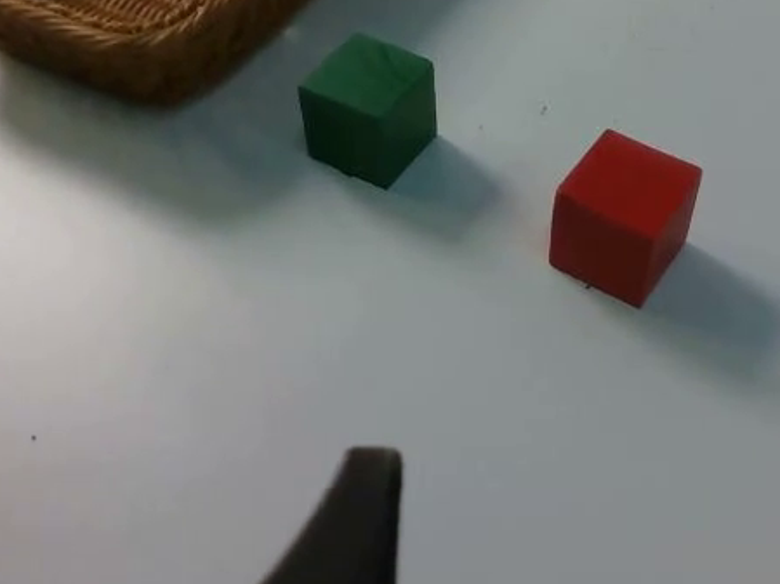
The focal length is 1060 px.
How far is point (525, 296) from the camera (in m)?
0.489
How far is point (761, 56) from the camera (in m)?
0.596
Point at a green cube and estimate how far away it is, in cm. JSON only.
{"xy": [369, 101], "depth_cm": 50.6}
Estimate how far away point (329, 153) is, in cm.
54.0
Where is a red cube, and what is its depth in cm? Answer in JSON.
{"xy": [624, 209], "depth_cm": 45.5}
